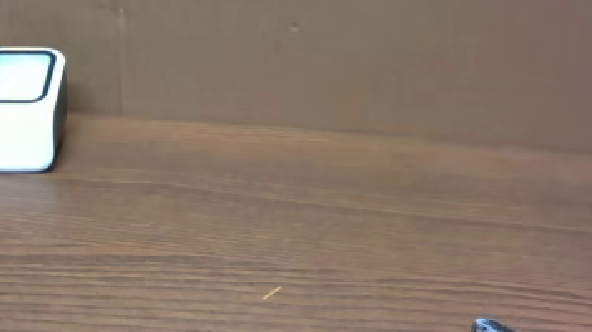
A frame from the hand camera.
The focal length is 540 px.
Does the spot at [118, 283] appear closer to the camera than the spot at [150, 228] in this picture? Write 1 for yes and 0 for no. 1
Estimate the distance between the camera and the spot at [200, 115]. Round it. about 0.64 metres
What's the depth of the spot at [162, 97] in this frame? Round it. about 0.63 metres
